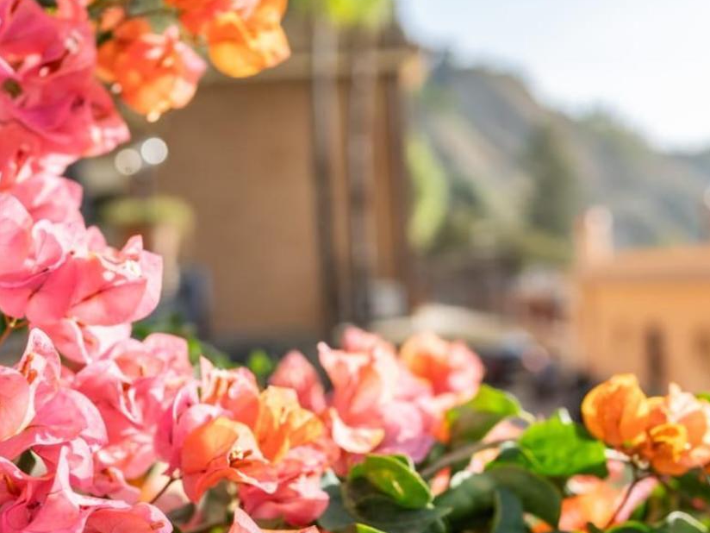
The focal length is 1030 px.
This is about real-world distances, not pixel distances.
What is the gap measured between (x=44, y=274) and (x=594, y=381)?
57.0 feet

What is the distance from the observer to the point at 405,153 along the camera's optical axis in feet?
31.9

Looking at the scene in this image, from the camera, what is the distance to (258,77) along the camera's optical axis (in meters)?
9.49

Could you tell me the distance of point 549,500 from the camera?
0.45 meters

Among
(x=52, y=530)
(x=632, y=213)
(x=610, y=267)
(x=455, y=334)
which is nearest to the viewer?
(x=52, y=530)

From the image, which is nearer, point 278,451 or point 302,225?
point 278,451

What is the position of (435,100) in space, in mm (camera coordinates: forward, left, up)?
(56807, -4345, 9063)

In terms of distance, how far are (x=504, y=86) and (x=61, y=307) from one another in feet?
200

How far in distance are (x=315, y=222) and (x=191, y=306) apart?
11.7 ft

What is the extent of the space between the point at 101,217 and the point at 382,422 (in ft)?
21.2

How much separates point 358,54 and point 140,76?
29.3ft

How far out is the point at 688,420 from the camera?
1.47 ft

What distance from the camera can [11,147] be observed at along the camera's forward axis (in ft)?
1.52

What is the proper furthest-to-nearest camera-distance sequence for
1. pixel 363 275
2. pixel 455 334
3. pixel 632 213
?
pixel 632 213, pixel 455 334, pixel 363 275

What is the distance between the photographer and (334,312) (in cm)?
914

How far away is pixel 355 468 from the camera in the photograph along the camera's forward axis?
1.42ft

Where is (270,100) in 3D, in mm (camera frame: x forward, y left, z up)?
(9591, 797, 1552)

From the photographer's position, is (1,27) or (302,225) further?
(302,225)

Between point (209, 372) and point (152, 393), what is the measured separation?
2cm

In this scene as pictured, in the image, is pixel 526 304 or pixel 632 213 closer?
pixel 526 304

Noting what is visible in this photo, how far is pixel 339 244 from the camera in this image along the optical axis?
9448mm

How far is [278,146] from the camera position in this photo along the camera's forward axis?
31.5 feet

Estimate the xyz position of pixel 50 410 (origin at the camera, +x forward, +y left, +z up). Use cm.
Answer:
(34, 10, -5)
